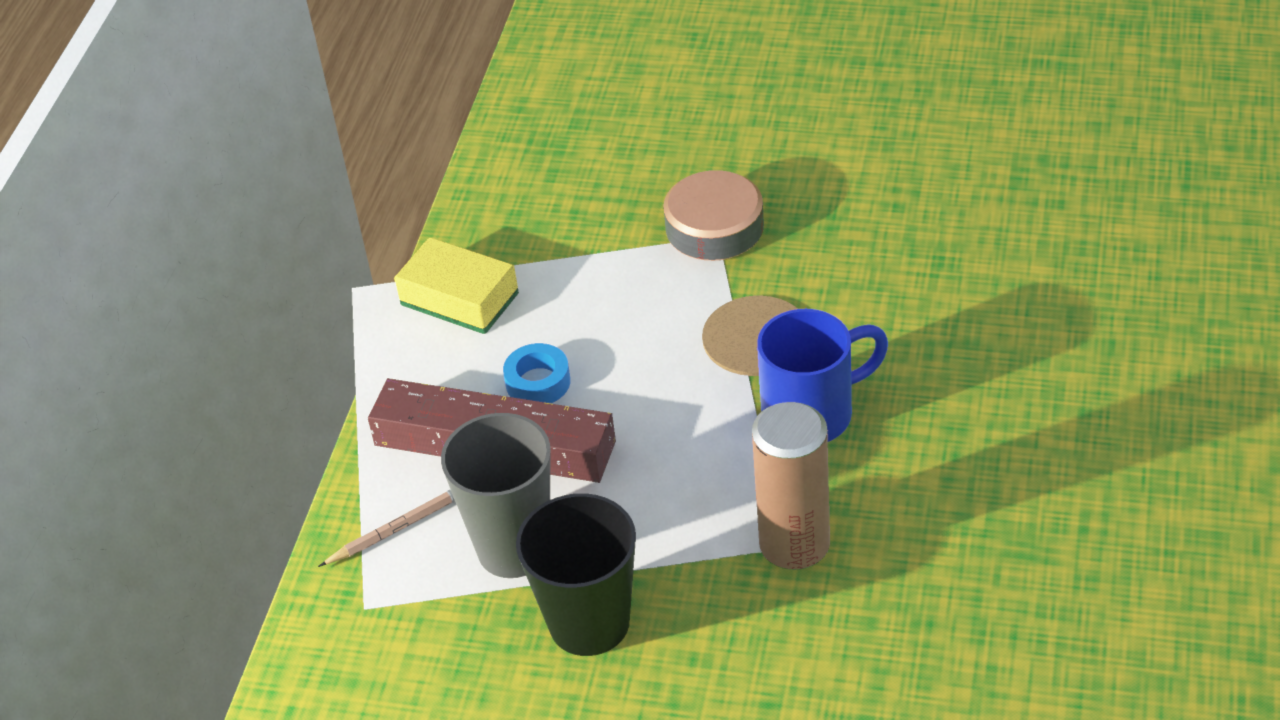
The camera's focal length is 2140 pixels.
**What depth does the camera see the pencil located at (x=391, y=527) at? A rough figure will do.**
About 1.6 m

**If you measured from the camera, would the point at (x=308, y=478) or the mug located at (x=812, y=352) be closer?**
The mug located at (x=812, y=352)

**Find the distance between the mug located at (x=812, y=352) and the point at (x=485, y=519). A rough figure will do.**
About 0.3 m

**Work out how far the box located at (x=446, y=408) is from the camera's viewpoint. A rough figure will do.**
About 1.7 m

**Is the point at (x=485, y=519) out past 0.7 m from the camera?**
Yes

